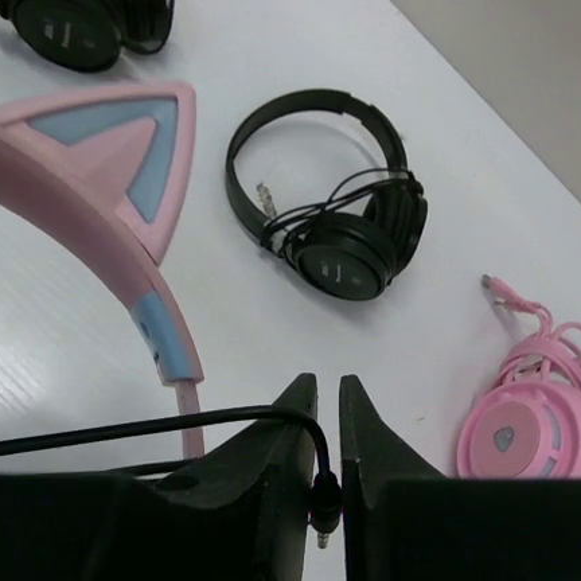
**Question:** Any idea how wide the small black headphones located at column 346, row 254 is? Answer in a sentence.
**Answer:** It measures about 6.5 inches.

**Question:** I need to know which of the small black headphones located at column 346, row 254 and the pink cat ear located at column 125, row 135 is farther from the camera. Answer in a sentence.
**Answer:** The small black headphones are further.

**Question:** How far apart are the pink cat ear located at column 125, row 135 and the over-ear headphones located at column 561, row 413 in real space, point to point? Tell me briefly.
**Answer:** About 11.9 inches, straight-line.

